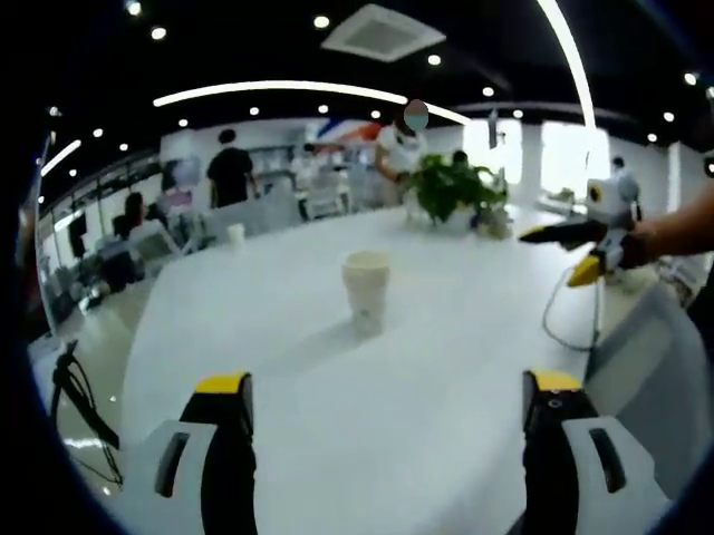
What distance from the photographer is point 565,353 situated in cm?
28.9

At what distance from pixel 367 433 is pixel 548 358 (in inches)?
11.49

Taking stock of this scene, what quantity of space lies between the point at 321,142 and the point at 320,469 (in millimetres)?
6806

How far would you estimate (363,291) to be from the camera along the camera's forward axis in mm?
344

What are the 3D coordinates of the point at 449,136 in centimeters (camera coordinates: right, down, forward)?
(206.3, -413.0, 604.0)

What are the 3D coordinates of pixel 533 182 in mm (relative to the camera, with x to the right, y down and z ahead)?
(3788, -2280, 4651)

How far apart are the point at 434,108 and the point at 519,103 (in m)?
2.473

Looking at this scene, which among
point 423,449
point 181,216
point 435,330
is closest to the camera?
point 423,449

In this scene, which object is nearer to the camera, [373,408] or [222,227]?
[373,408]

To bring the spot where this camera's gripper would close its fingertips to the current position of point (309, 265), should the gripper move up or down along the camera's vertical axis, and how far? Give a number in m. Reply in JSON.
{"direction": "up", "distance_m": 0.077}

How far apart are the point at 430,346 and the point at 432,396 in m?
0.101

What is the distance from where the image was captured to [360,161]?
647.8 centimetres

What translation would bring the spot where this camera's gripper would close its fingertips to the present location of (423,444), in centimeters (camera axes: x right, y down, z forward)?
(5.0, 13.3, 8.4)

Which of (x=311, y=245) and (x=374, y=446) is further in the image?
(x=311, y=245)

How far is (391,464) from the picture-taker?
18.7 centimetres

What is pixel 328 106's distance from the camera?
5258 mm

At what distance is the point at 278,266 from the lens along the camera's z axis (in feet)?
2.264

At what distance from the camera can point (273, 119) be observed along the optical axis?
456.7cm

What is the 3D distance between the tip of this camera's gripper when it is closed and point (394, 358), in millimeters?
228

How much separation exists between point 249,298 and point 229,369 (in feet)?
0.801

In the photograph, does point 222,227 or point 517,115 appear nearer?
point 222,227

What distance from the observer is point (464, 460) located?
0.590 feet

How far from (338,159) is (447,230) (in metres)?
6.077

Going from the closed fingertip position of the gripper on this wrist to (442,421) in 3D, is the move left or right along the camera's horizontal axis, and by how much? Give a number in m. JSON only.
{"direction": "right", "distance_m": 0.075}

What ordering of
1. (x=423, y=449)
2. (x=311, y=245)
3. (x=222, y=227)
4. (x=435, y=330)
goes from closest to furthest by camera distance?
(x=423, y=449), (x=435, y=330), (x=311, y=245), (x=222, y=227)

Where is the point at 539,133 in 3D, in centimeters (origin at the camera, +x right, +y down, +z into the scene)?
(388.6, -345.4, 406.0)

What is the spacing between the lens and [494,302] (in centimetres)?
46.0
